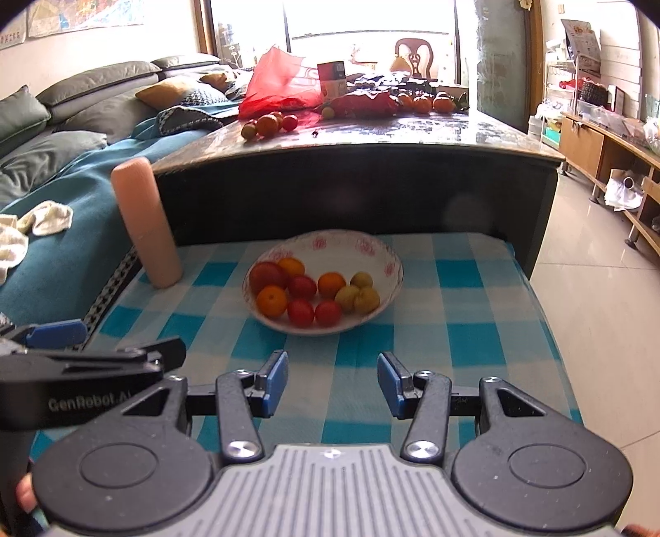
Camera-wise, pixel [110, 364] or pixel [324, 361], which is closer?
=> Pixel [110, 364]
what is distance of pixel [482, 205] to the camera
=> 15.4 inches
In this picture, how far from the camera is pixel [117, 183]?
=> 11.9 inches
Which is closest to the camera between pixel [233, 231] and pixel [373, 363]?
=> Pixel [373, 363]
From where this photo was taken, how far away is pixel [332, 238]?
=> 16.3 inches
